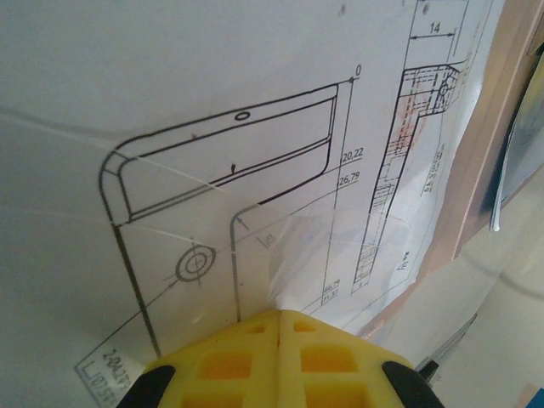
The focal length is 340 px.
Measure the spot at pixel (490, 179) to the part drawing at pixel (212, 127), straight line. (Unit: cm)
About 17.5 centimetres apart.
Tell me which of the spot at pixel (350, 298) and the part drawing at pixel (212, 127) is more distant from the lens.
My answer is the spot at pixel (350, 298).
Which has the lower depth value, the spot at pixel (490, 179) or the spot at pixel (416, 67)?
The spot at pixel (416, 67) is closest.
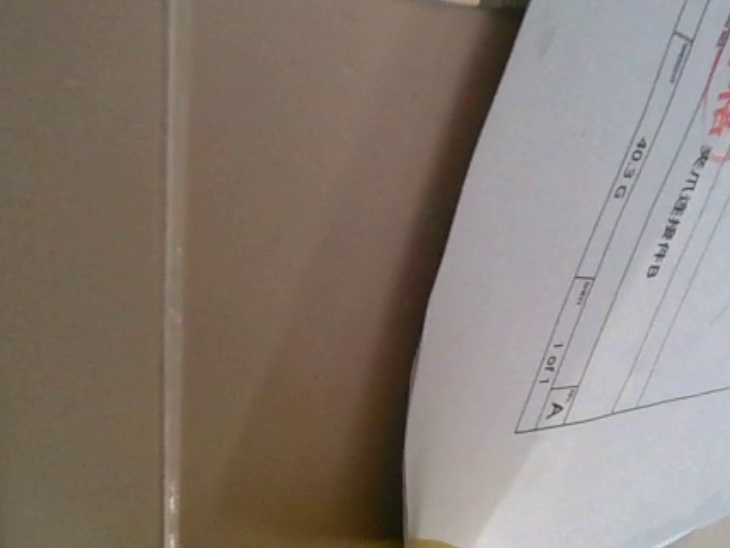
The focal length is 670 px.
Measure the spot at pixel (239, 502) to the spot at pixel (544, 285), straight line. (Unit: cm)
About 4.8 centimetres apart.
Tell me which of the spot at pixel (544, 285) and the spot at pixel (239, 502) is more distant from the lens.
My answer is the spot at pixel (544, 285).
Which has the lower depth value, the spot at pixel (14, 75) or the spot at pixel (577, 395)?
The spot at pixel (14, 75) is closest.
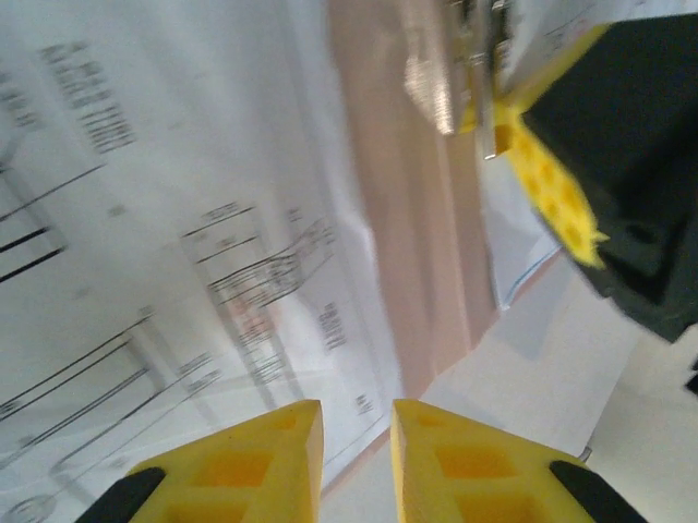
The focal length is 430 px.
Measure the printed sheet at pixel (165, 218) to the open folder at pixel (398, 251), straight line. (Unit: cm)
About 7.7 centimetres apart.
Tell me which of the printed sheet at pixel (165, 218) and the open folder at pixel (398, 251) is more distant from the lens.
My answer is the open folder.
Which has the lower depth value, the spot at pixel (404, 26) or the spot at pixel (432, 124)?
The spot at pixel (404, 26) is closest.
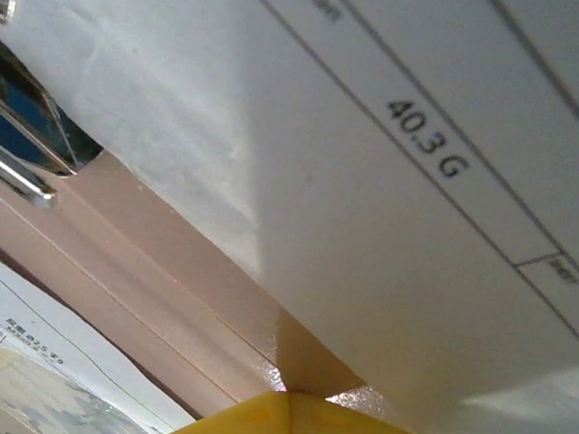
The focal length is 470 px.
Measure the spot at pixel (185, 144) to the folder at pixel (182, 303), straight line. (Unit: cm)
About 3.7 centimetres apart.
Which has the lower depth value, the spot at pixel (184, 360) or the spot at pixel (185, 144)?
The spot at pixel (185, 144) is closest.
